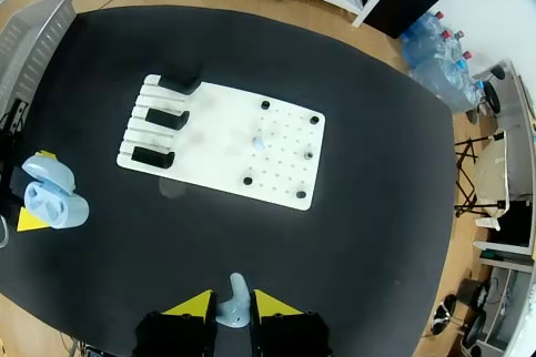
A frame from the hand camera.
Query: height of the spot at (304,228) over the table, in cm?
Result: around 0.0 cm
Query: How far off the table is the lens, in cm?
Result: around 33.4 cm
